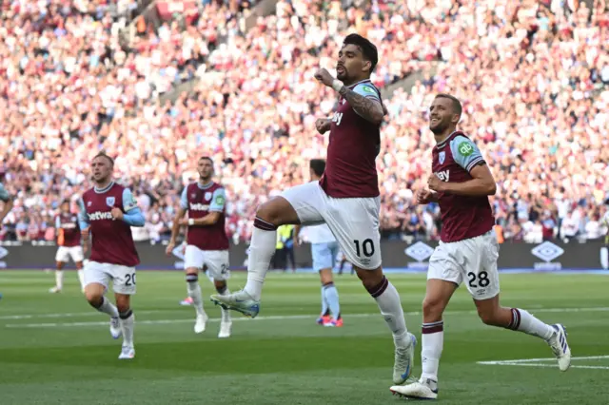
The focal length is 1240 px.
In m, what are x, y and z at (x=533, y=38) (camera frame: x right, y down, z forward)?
(8.06, -5.78, 43.62)

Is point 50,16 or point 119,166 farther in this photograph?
point 50,16

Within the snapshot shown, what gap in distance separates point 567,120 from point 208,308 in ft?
64.3

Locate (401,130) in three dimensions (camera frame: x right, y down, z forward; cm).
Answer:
(342, -254, 4384)

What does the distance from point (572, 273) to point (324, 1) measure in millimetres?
19143

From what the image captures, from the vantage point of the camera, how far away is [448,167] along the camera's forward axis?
10539mm

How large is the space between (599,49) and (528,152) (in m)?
4.61

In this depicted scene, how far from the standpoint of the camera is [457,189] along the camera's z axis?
33.6 feet

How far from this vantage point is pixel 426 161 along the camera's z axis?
41688 mm

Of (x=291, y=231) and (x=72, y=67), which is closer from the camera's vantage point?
(x=291, y=231)

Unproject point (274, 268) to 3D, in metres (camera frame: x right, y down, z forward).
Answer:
(-1.08, 2.37, 44.44)

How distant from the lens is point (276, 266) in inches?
1740

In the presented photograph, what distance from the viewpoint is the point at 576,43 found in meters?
41.8

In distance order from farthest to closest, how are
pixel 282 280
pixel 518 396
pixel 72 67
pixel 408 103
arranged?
pixel 72 67, pixel 408 103, pixel 282 280, pixel 518 396

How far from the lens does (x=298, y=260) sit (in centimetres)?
4447

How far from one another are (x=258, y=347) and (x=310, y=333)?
2382mm

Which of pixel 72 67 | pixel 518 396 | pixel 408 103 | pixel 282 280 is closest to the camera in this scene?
pixel 518 396

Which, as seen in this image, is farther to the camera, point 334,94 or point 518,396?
point 334,94

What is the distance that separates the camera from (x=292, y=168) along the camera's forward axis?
45062mm

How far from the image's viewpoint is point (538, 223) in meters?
39.6

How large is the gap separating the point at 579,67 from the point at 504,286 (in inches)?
492

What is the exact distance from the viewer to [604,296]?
27.3m

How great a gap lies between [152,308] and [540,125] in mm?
19821
